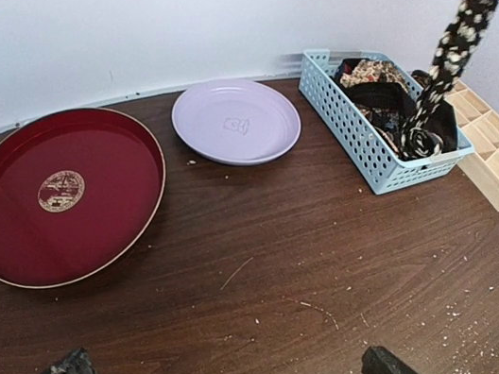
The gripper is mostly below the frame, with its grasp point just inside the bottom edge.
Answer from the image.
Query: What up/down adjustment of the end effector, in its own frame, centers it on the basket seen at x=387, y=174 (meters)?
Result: 0.041 meters down
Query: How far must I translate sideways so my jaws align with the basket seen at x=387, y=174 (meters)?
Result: 0.218 meters to the right
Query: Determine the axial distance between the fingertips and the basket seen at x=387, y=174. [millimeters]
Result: Approximately 321 millimeters
